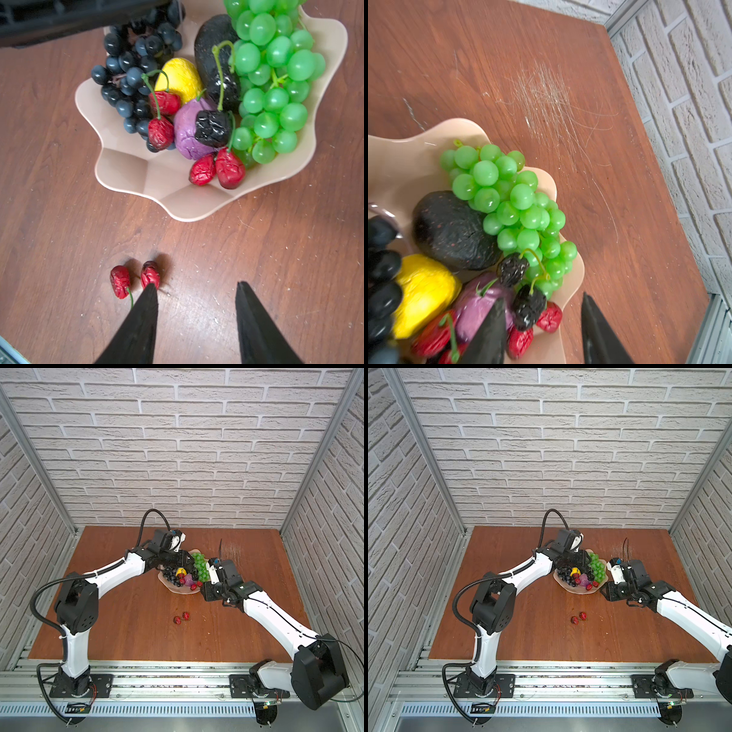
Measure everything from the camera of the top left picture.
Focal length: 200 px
Q1. How far forward, along the gripper's axis, is the fruit bowl near 169,189 from the tips of the jaws?
A1. 0.117 m.

Q2. How far in front of the tool tip does the purple fruit near 188,136 sit along the approach axis, ignoring sideways offset?
A2. 0.128 m.

Q3. Give the horizontal offset in the image from the fingertips to the purple fruit near 188,136.
A3. 0.007 m left.

Q4. If the jaws kept going straight ahead, would they pass within 0.01 m of the fruit bowl near 169,189?
A4. No.

Q5. Would you say the end effector should go up or down, in its camera view, to point directly at the lemon near 177,79?
A5. Up.

Q6. Which way is the lemon near 177,79 from the fingertips, left or right, and how far?
A6. 0.018 m left.

Q7. What's the forward offset of the lemon near 177,79 from the fingertips along the tool axis?
A7. 0.166 m.

